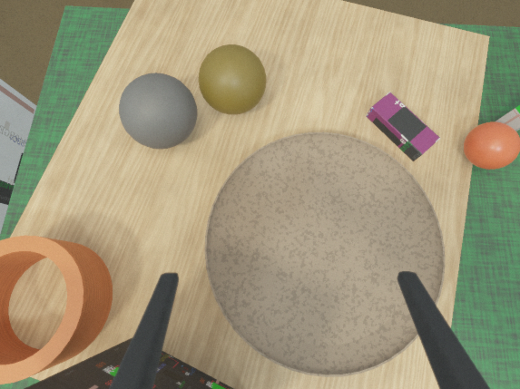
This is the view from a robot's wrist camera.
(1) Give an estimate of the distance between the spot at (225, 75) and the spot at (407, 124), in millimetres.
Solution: 172 mm
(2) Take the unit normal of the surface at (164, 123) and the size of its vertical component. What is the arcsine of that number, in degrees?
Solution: 39 degrees
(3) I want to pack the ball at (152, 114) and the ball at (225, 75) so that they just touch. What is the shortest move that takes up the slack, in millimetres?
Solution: 8 mm
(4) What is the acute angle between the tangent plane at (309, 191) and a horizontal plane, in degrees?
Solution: 0 degrees
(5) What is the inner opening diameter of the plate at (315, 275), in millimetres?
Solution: 199 mm
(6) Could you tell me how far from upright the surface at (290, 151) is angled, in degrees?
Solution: 62 degrees
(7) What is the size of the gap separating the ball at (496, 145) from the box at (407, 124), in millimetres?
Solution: 23 mm
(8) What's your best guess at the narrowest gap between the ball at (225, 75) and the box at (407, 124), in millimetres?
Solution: 102 mm
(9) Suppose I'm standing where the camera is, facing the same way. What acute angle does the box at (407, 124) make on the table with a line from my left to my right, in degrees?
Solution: 50 degrees
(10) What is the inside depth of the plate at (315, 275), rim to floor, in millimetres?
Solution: 14 mm
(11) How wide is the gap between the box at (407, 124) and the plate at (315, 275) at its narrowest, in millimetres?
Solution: 19 mm
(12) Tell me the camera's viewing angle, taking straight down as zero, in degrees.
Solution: 14 degrees
